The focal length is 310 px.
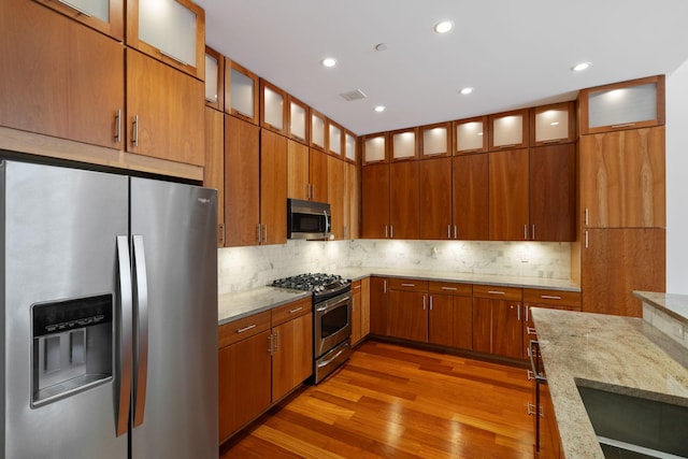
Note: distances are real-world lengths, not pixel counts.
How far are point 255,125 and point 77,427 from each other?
2323mm

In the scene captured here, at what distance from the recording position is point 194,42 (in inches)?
74.4

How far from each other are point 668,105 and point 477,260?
245 centimetres

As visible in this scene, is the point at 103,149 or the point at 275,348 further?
the point at 275,348

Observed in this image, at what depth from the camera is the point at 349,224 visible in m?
4.44

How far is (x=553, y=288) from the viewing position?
3.30 m

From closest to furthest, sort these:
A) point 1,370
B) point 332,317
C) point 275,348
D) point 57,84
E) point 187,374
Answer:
point 1,370
point 57,84
point 187,374
point 275,348
point 332,317

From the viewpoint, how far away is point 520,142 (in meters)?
3.68

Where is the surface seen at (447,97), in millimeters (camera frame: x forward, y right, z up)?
(3271, 1089, 1388)

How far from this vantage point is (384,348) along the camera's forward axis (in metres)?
4.09

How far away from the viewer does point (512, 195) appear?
3.74m

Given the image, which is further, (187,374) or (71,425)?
(187,374)

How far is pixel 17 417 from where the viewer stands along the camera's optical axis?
1036 mm

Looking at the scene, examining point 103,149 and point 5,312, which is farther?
point 103,149

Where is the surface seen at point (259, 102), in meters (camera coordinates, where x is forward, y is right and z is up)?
(2.82, -0.76, 1.15)

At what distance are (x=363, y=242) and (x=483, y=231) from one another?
1.87 metres

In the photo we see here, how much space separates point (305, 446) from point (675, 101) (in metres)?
4.62

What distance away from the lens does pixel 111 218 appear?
128cm

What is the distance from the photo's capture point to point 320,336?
312cm

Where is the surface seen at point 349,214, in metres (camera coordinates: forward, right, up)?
(4.45, 0.08, 0.21)

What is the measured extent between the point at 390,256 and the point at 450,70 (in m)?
2.85

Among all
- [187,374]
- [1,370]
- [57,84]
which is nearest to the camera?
[1,370]

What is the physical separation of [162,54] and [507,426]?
3.46 meters
